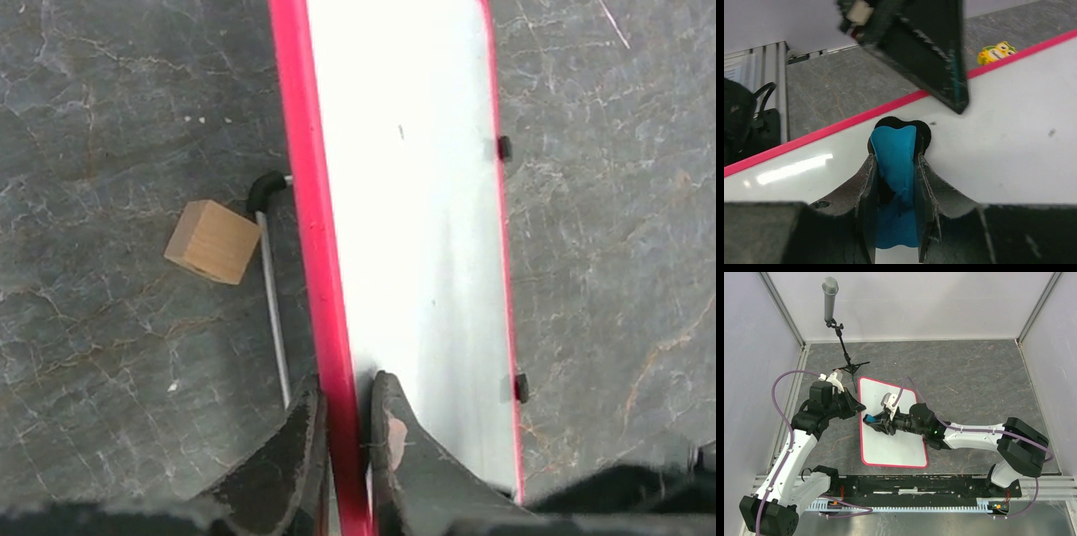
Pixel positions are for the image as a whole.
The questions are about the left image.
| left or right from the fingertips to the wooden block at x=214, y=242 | left |
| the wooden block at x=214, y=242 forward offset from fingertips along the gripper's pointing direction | 4.8 inches |
